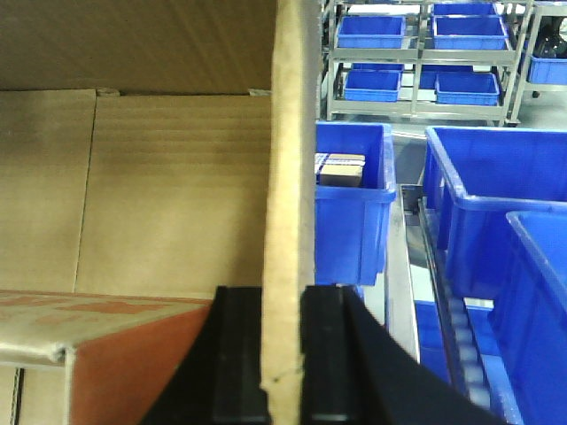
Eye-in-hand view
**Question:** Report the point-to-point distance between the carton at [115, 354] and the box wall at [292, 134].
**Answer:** 101 mm

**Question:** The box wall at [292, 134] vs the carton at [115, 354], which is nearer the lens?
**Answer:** the box wall

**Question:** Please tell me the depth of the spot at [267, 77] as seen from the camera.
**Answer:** 281 mm

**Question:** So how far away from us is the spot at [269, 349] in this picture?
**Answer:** 86 mm

